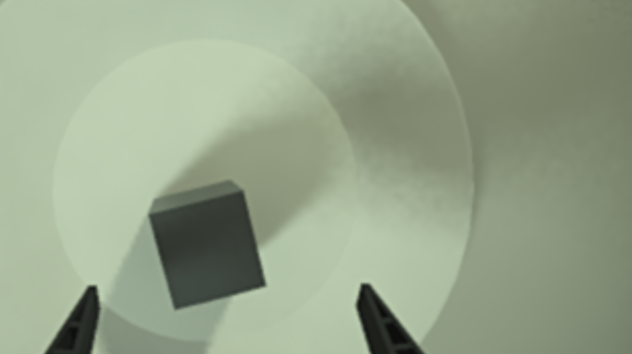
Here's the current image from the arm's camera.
What's the distance to the block located at 205,243 from the camera position, in mm? No need to be exact. Just the number. Answer: 174
What's the distance to the plate located at 183,108 from the camera position, in mm? No need to be exact. Just the number. Answer: 210
What's the distance to the surface at 179,170 from the camera position, in mm? No need to be exact. Just the number. Answer: 212
What's the distance to the surface at 300,231 from the camera position, in mm? No need to be exact. Just the number. Answer: 230
What's the distance to the surface at 31,174 from the camera position, in mm? No need to be exact. Just the number. Answer: 191
What's the distance to the surface at 306,193 from the camera position, in mm? No need to be exact. Just the number. Answer: 229
Looking at this photo, what's the depth of the surface at 464,31, in mm? No need to be exact. Just the number. Answer: 251
What depth does the camera see the surface at 337,310 at, in mm? No need to be exact. Just the number. Answer: 234
